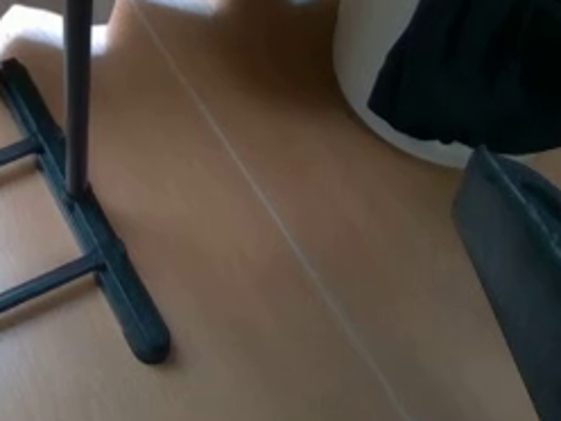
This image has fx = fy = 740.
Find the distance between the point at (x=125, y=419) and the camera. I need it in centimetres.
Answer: 72.3 cm
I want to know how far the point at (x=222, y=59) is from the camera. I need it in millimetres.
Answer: 962 mm
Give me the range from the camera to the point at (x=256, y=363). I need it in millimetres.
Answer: 786 mm
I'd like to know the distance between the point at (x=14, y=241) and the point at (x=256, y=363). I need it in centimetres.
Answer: 29.1 cm
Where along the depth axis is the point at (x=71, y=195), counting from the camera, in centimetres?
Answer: 77.5 cm
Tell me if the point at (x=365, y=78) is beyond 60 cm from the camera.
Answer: yes
